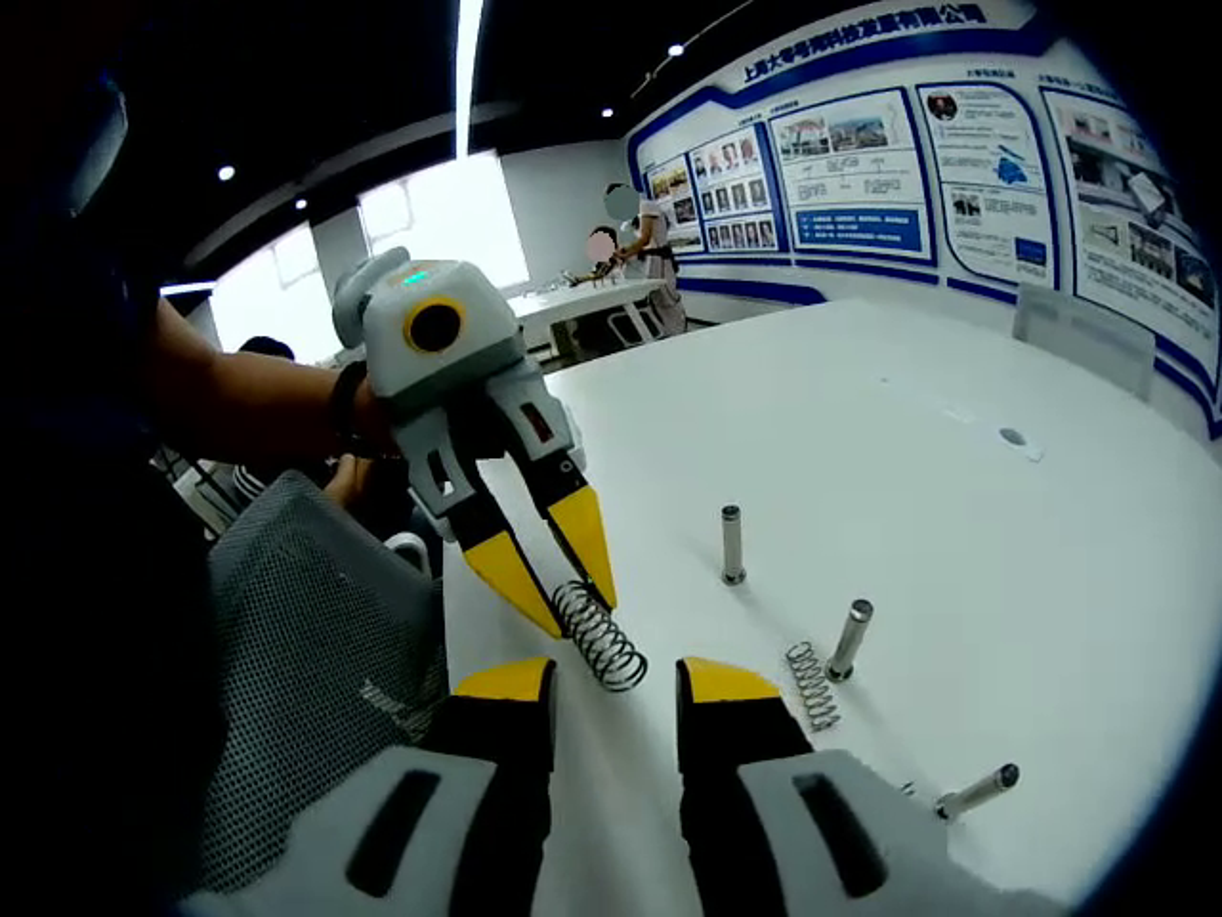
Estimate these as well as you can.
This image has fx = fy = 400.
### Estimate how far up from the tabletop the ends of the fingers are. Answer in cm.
about 9.2 cm

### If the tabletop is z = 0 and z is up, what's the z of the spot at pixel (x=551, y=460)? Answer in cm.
about 13.2 cm

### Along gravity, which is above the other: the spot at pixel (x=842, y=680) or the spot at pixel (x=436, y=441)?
the spot at pixel (x=436, y=441)

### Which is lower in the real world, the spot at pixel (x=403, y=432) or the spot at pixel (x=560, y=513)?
the spot at pixel (x=560, y=513)

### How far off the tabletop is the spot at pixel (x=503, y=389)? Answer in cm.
about 15.7 cm

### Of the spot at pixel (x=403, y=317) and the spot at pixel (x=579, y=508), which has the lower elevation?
the spot at pixel (x=579, y=508)

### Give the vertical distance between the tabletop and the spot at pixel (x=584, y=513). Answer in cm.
about 11.7 cm

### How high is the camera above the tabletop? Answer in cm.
about 20.9 cm

